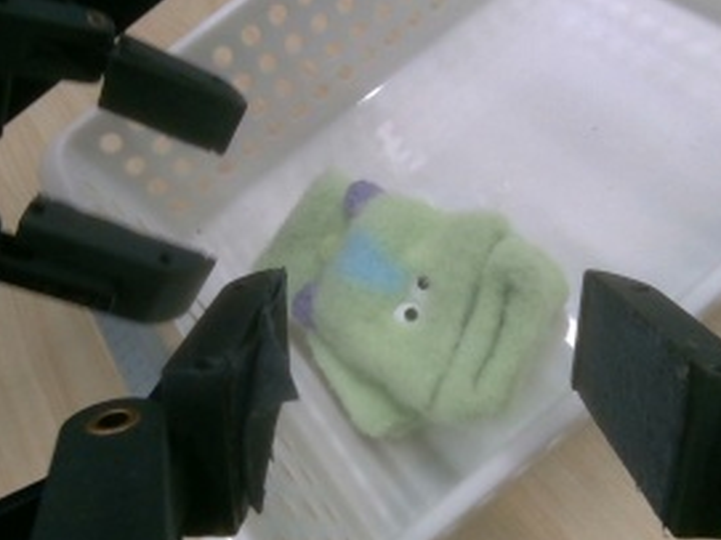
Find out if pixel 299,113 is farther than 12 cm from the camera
Yep

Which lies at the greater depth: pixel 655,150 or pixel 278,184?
Pixel 278,184

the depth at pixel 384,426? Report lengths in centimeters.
19.4 cm

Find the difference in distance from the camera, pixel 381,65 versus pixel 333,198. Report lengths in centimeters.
7.5 cm

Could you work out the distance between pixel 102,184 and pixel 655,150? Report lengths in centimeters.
23.2 cm

